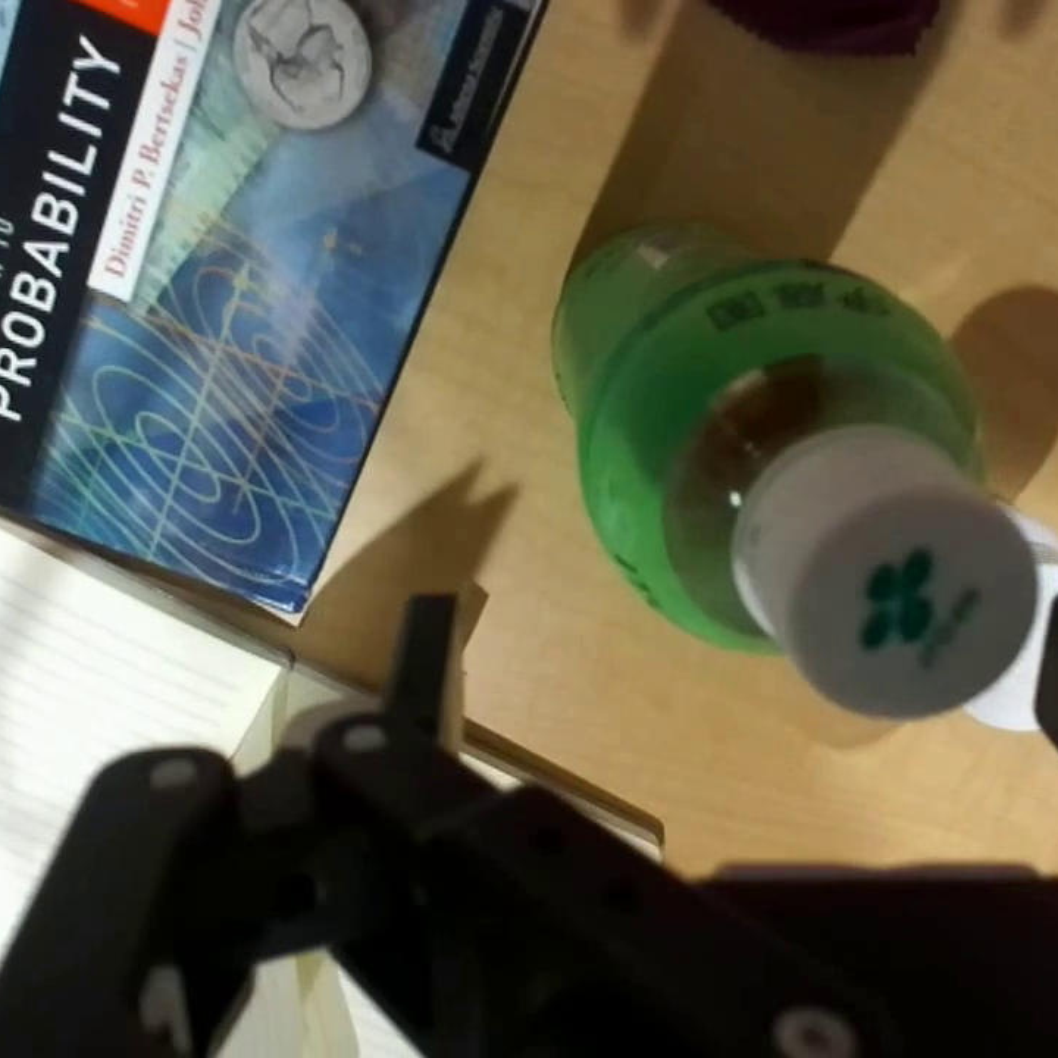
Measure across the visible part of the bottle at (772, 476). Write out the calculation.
Physical span: about 6.0 cm
Endpoints: (601, 540), (973, 402)
Apparent span = sqrt((973 - 601)^2 + (540 - 402)^2) = 397 px
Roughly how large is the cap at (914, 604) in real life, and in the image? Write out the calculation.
Physical span: about 3.7 cm
Endpoints: (772, 462), (993, 683)
Apparent span = sqrt((993 - 772)^2 + (683 - 462)^2) = 313 px
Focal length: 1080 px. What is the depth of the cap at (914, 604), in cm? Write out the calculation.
Distance from the camera = focal length * physical span / apparent span = 1080 * 3.7 / 313 = 12.8 cm
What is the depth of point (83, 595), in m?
0.321
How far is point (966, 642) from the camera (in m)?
0.124
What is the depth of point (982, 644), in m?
0.124
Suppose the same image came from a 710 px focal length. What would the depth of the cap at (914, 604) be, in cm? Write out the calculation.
Distance from the camera = focal length * physical span / apparent span = 710 * 3.7 / 313 = 8.4 cm
